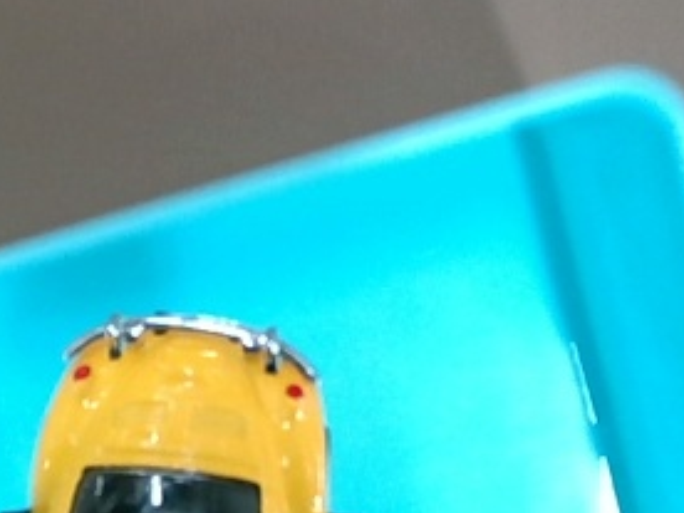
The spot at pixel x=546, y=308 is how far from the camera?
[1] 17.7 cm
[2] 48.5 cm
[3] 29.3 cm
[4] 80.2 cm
3
